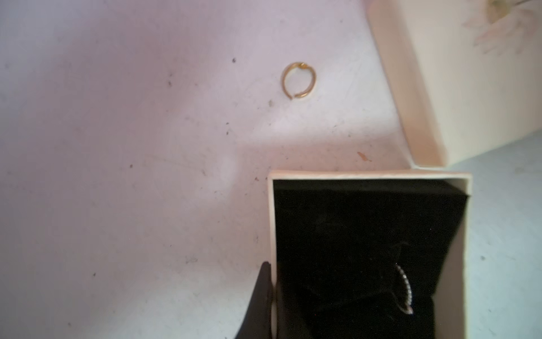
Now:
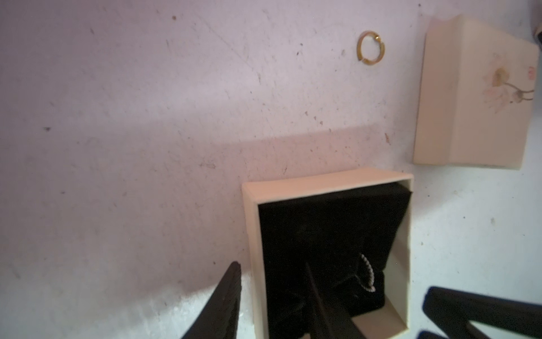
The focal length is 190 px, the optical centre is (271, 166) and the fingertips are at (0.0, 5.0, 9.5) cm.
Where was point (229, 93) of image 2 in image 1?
[185, 198]
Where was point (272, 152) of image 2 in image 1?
[239, 228]
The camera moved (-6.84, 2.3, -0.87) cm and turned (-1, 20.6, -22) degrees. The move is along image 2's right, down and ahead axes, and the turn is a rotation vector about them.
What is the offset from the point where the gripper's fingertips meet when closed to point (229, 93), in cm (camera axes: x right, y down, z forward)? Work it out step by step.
Match in image 1: (185, 198)
Lens distortion: small
Without the rotation = (185, 198) rotated by (1, -20.6, 22) degrees = (76, 143)
Disparity in x = 76 - 229 = -153 px
Pixels from centre = 76 - 271 = -195 px
Depth = (focal length * move right - pixels from centre * move ahead) / disparity = (190 * (-6.84) - (-195) * (-0.87)) / (-153) = (-1299.6 - 169.65) / (-153) = -1469.25 / (-153) = 9.6 cm
Right of the camera: about -2.2 cm
Down from the camera: about -3.5 cm
Offset = (right, down, depth) - fingertips = (-2.2, -3.5, 9.6) - (0.0, 5.0, 9.5) = (-2.2, -8.5, 0.1) cm
Between the fingers? no
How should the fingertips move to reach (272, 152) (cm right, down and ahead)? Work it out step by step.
Match in image 1: (239, 228)
Lens distortion: small
Without the rotation = (239, 228) rotated by (1, -20.6, 22) degrees = (137, 201)
Disparity in x = 137 - 272 = -135 px
Pixels from centre = 137 - 271 = -134 px
Depth = (focal length * move right - pixels from centre * move ahead) / disparity = (190 * (-6.84) - (-134) * (-0.87)) / (-135) = (-1299.6 - 116.58) / (-135) = -1416.18 / (-135) = 10.5 cm
Right of the camera = (x - centre x) * depth / focal length = (272 - 271) * 10.5 / 190 = 0.1 cm
Down from the camera = (y - centre y) * depth / focal length = (152 - 166) * 10.5 / 190 = -0.8 cm
Offset = (right, down, depth) - fingertips = (0.1, -0.8, 10.5) - (0.0, 5.0, 9.5) = (0.1, -5.8, 1.0) cm
Between the fingers? no
